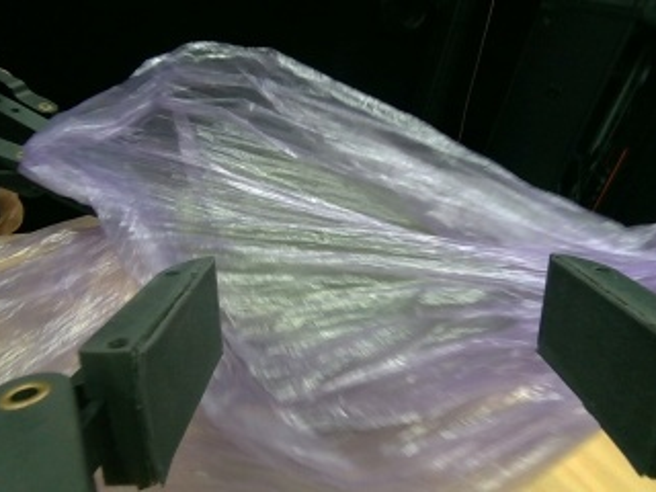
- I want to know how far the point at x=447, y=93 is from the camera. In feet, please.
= 4.8
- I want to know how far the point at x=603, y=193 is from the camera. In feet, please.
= 6.1
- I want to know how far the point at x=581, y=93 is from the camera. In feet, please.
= 4.6
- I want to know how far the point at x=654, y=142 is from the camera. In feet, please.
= 5.4
